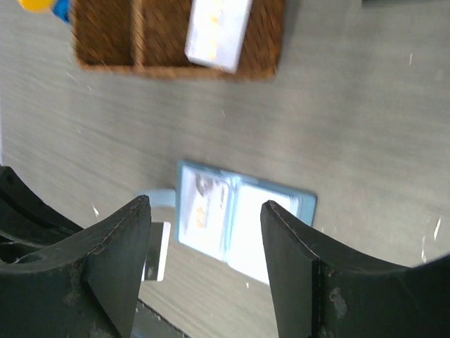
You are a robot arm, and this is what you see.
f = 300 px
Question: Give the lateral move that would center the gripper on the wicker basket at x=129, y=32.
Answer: Close to 9.4 centimeters to the left.

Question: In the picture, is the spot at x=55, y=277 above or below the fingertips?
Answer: In the picture, the spot at x=55, y=277 is below the fingertips.

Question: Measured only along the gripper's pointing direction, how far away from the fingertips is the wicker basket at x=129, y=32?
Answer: 27.0 centimeters forward.

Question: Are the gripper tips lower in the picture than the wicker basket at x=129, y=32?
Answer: Yes.

